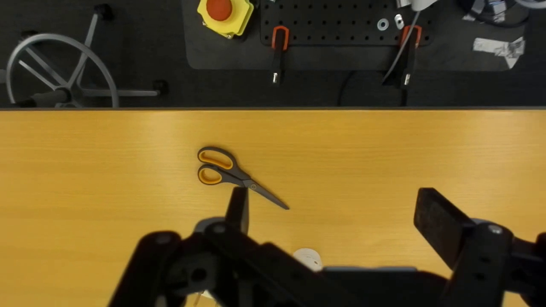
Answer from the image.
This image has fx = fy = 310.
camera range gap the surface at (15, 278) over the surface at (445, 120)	226mm
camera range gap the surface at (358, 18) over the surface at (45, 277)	308mm
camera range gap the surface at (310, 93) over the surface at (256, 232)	769mm
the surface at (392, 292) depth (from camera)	87mm
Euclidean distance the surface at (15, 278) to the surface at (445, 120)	981mm
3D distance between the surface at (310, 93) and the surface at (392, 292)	1352mm
